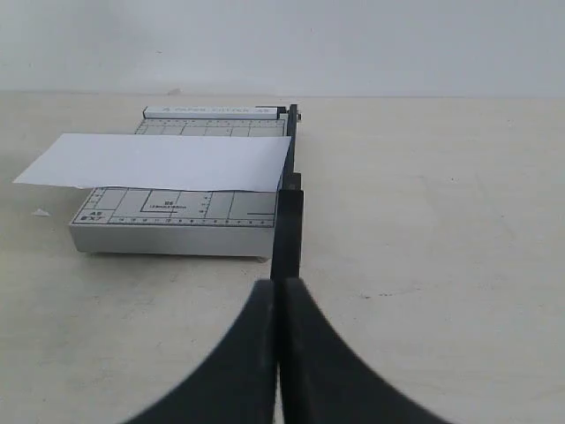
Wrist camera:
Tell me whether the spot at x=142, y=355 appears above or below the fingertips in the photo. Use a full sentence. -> The spot at x=142, y=355 appears below the fingertips in the photo.
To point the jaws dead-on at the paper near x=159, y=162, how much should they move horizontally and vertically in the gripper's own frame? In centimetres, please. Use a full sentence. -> The sideways and vertical offset from the gripper's axis to the paper near x=159, y=162 is 12.0 cm left and 5.5 cm down.
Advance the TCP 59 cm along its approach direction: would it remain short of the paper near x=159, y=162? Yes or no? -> no
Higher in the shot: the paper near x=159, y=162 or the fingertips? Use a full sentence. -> The paper near x=159, y=162 is higher in the shot.
